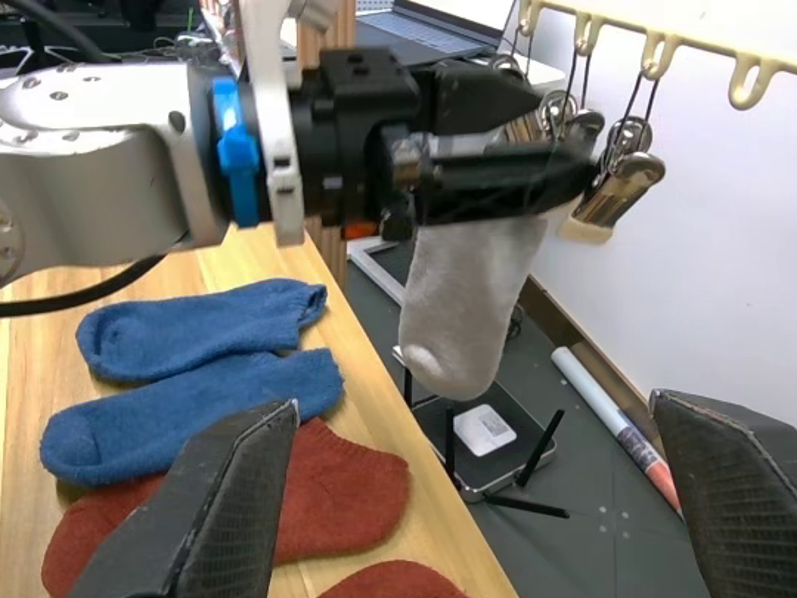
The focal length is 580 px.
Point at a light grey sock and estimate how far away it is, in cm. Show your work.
Position in the image: (465, 296)
Edge pixels: (410, 271), (512, 311)
Span in pixels = sqrt((512 - 410)^2 + (311 - 271)^2) = 110 px
Actual span ≈ 5.4 cm
Distance from the camera = focal length * actual span / span in pixels = 580 * 5.4 / 110 = 28.5 cm
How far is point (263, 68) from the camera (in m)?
0.177
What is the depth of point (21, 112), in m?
0.170
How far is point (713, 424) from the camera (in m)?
0.085
